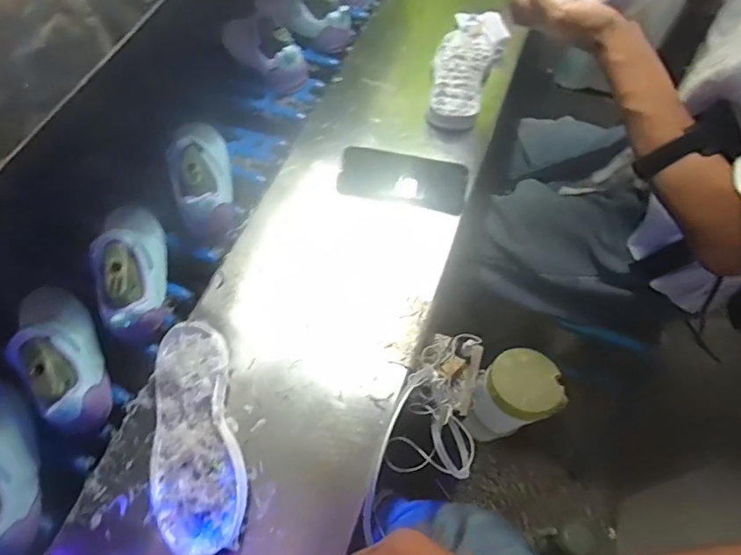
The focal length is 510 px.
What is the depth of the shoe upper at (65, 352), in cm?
54.1
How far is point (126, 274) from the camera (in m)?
0.54
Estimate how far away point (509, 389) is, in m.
0.53
